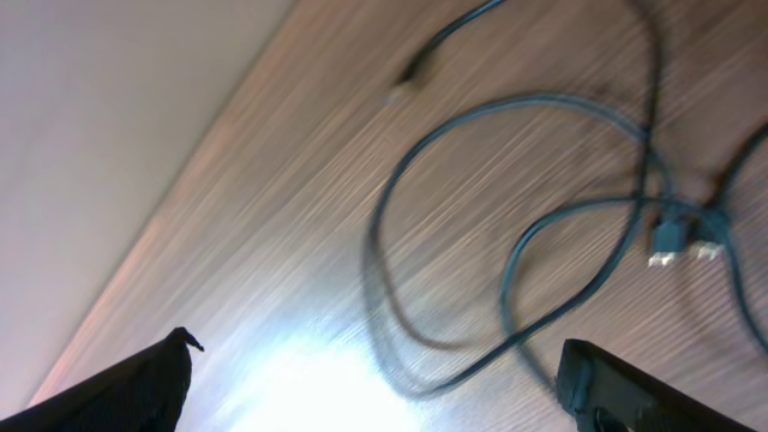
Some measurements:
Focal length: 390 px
Give the depth of the small plug at pixel (670, 229) relative to the camera. (in cm) -> 22.4 cm
